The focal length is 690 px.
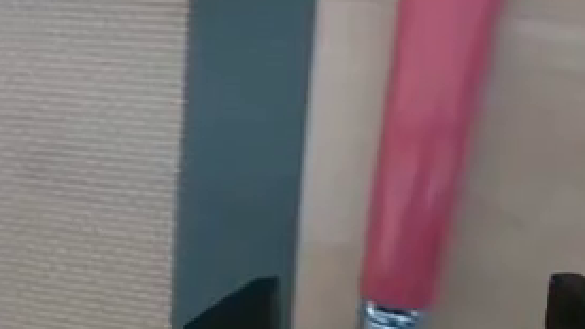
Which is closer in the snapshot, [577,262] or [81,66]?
[577,262]

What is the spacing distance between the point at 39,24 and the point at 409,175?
8.7 centimetres

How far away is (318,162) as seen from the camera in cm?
13.6

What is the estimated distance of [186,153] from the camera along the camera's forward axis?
0.474ft

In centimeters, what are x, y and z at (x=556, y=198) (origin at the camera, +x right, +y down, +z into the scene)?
(4.9, 0.6, 12.3)

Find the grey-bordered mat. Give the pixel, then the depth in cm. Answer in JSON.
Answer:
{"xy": [237, 35], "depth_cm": 14.0}

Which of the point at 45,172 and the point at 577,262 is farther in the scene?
the point at 45,172

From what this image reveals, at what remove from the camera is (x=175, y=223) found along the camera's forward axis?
0.146m

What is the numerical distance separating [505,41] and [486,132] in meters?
0.017

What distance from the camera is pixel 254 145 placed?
0.140 metres

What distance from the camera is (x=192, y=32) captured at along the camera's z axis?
0.469 feet

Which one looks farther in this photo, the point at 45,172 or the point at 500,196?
the point at 45,172

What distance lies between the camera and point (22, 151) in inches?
6.15

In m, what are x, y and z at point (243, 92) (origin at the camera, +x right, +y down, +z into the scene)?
(-0.010, -0.014, 0.140)

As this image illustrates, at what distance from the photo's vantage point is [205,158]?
14.3cm

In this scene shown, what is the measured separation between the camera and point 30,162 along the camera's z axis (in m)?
0.156

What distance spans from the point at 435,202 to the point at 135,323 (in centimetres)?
7.1

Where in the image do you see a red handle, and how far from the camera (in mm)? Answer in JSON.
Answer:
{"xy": [445, 73], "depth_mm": 124}

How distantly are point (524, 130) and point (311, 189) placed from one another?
0.042 meters
